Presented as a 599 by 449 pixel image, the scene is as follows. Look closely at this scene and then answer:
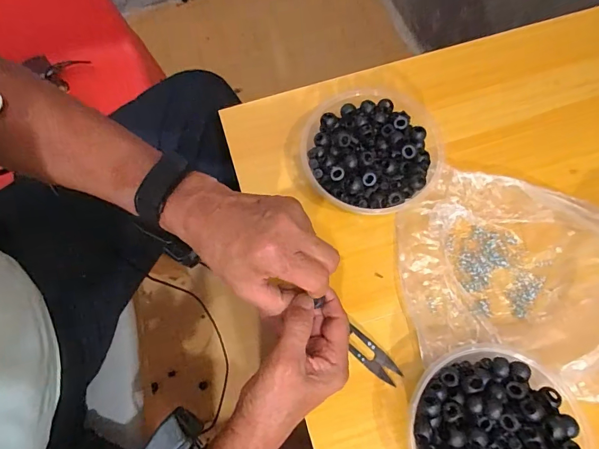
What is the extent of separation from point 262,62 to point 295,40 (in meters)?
0.12

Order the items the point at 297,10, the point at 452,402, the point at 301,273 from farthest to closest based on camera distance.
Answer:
the point at 297,10 > the point at 452,402 > the point at 301,273

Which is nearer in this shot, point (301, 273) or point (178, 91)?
point (301, 273)

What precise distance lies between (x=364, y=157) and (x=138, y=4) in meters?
1.14

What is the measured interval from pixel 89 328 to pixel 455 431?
0.45 meters

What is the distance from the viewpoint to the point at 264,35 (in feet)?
4.04

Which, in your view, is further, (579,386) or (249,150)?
(249,150)

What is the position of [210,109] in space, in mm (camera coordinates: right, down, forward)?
(-117, -152, 526)

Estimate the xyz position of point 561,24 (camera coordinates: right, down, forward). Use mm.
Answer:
(344, -262, 524)

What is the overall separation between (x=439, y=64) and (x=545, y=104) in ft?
0.45

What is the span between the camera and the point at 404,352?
0.40 metres

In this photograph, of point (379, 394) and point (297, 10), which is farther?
point (297, 10)

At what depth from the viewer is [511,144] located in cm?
47.1

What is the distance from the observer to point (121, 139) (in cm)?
34.6

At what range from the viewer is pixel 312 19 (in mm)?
1182

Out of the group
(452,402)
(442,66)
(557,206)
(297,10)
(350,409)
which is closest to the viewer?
(452,402)

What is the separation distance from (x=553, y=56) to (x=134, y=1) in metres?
1.16

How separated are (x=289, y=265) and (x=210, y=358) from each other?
65.2 cm

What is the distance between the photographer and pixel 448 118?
0.48 metres

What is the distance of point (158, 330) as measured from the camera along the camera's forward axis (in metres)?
0.89

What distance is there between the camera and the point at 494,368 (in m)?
0.35

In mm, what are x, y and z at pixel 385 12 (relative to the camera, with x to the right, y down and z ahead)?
(242, -597, 1124)

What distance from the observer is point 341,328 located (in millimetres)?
352
